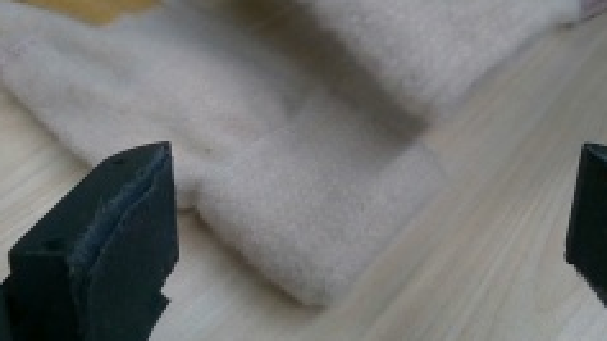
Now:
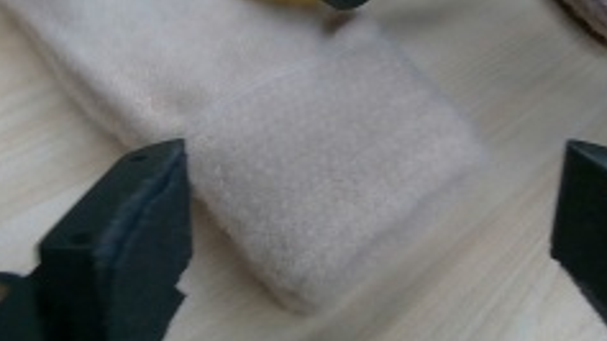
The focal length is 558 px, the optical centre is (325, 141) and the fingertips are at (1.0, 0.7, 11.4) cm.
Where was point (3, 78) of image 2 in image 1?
[15, 151]
